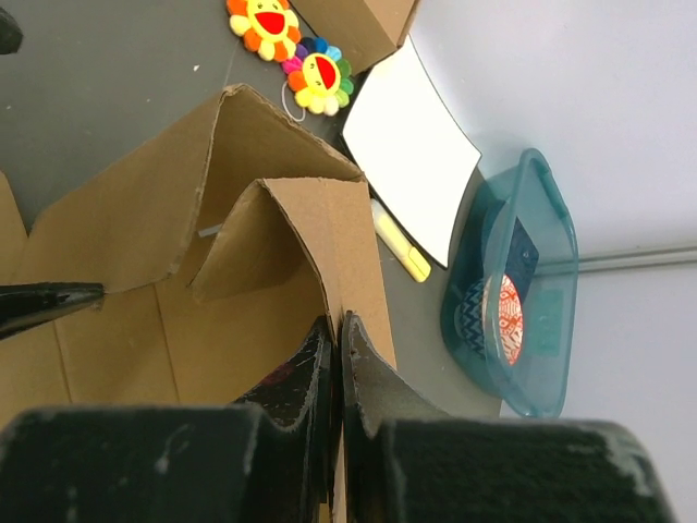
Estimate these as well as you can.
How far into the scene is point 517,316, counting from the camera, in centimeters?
approximately 57.6 cm
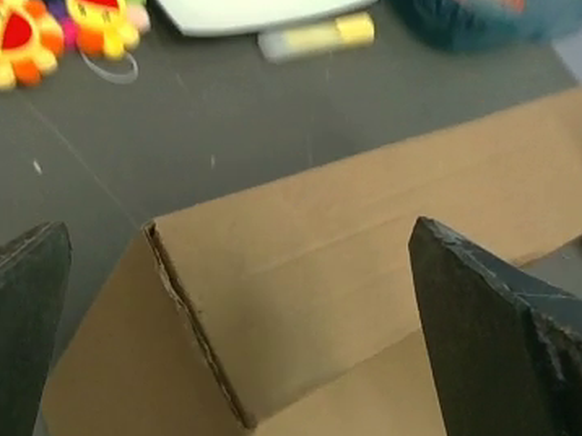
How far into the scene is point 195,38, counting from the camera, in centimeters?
approximately 44.9 cm
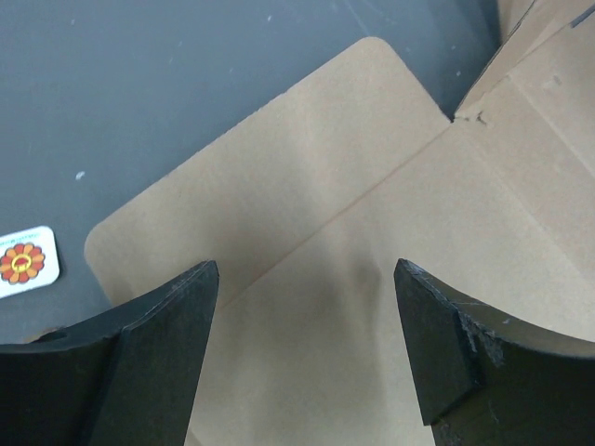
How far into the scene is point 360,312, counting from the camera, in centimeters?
approximately 16.7 cm
